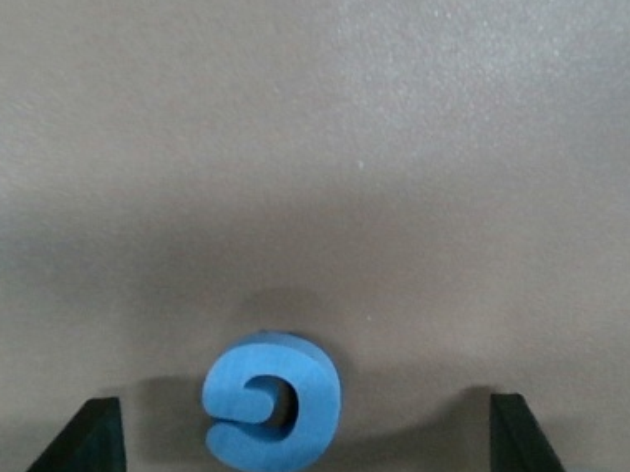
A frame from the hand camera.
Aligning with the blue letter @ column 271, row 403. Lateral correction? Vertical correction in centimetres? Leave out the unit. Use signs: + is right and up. [-0.7, +1.0]
